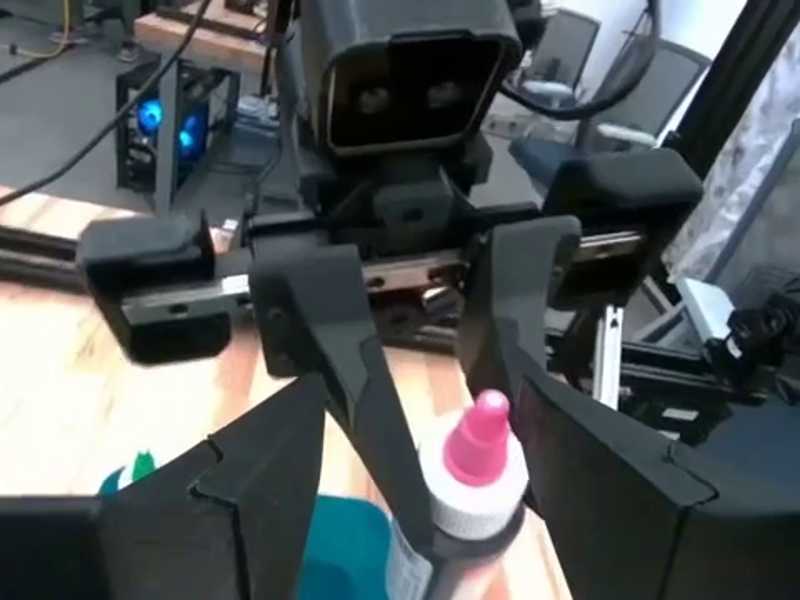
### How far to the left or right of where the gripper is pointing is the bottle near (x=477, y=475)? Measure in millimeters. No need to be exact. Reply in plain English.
Probably 13 mm right.

